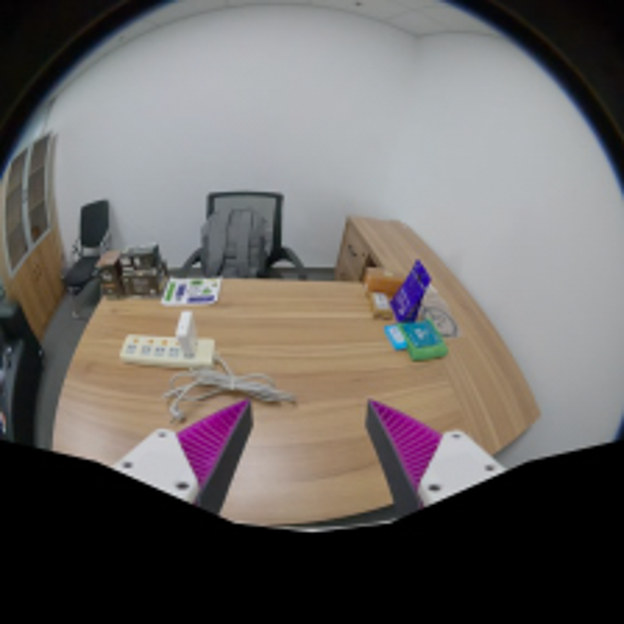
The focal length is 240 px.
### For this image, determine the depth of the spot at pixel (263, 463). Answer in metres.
The spot at pixel (263, 463) lies at roughly 0.398 metres from the camera.

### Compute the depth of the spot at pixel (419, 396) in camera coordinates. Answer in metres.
The depth of the spot at pixel (419, 396) is 0.564 metres.

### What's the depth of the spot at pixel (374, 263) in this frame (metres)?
Looking through the camera, the spot at pixel (374, 263) is about 1.123 metres away.

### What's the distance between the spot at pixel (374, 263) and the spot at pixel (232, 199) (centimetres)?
The straight-line distance between the spot at pixel (374, 263) and the spot at pixel (232, 199) is 80.0 centimetres.

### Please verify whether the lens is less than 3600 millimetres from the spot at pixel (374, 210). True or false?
true

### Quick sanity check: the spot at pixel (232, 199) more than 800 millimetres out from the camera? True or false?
true

